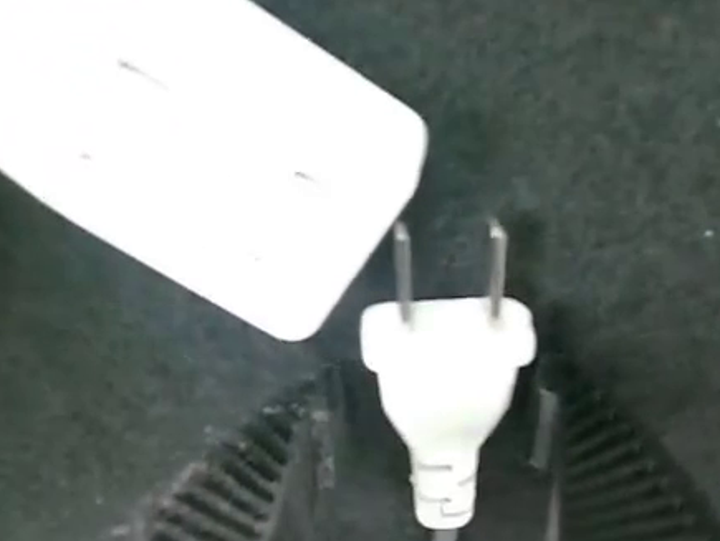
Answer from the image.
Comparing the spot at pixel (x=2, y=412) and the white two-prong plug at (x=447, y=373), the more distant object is the spot at pixel (x=2, y=412).
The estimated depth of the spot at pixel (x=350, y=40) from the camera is 9.6 cm.
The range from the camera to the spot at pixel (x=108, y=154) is 8.8 cm.
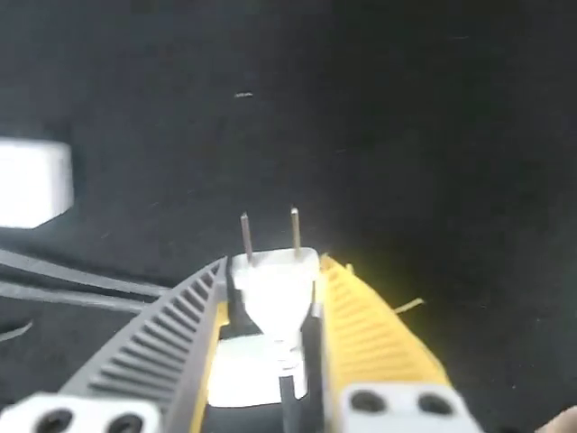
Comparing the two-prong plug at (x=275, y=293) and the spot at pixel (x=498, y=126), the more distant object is the spot at pixel (x=498, y=126).
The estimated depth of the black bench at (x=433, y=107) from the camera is 17.5 cm.
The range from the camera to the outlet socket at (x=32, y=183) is 15.7 cm.
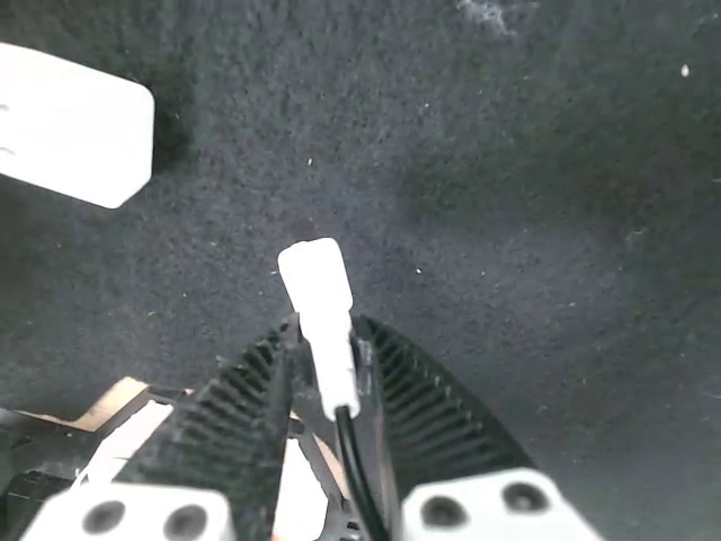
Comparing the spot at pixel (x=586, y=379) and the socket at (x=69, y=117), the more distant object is the spot at pixel (x=586, y=379).
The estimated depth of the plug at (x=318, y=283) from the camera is 12.2 cm.
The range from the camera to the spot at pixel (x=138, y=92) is 13.1 cm.
